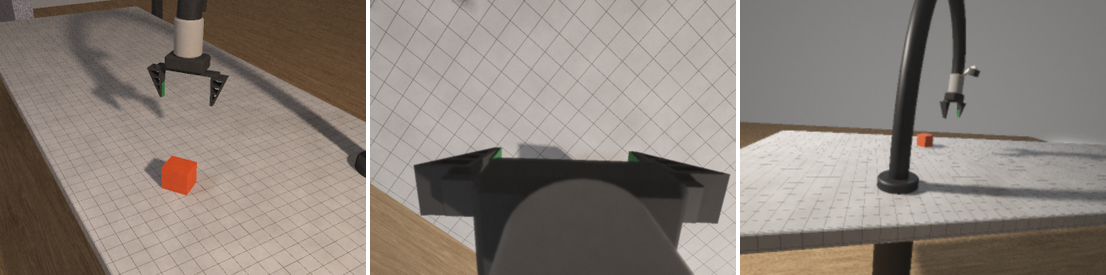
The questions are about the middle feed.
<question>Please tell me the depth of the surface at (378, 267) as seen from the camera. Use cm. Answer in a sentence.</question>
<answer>It's about 124.8 cm away.</answer>
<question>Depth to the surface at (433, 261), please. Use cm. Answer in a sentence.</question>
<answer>I'd say 123.3 cm.</answer>
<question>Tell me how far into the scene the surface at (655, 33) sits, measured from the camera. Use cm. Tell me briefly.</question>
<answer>About 25.0 cm from the camera.</answer>
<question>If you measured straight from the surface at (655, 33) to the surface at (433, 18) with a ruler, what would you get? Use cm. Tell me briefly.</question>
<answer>Roughly 25.7 cm.</answer>
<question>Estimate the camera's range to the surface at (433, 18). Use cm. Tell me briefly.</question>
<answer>24.8 cm.</answer>
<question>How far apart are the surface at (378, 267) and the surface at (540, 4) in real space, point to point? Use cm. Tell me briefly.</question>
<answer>Somewhere around 168.3 cm.</answer>
